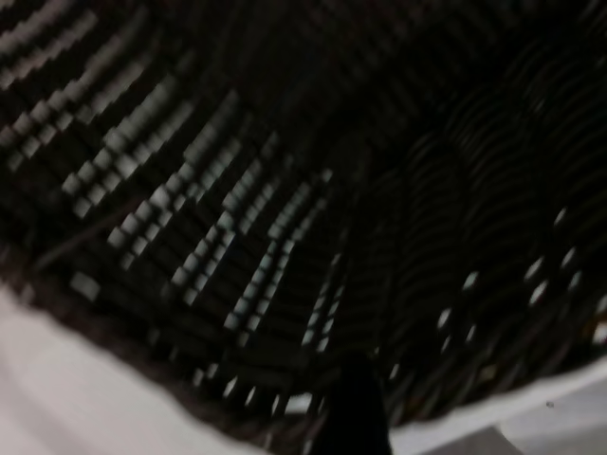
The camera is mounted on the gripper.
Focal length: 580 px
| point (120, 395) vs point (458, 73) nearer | Point (458, 73). |
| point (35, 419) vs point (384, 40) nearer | Point (384, 40). |
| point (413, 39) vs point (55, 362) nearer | Point (413, 39). |
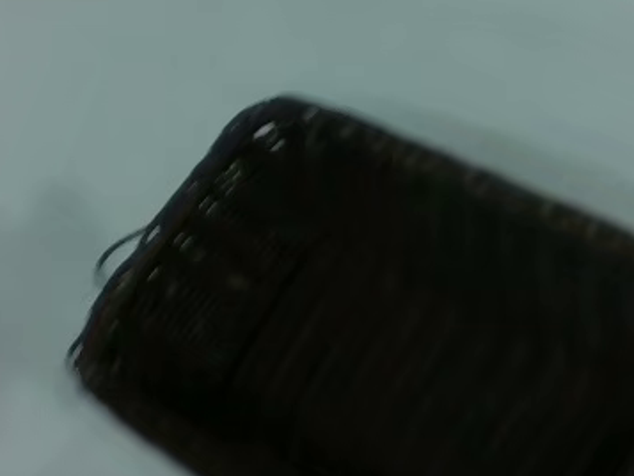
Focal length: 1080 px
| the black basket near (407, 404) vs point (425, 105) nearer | The black basket near (407, 404). |
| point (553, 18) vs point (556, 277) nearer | Point (556, 277). |
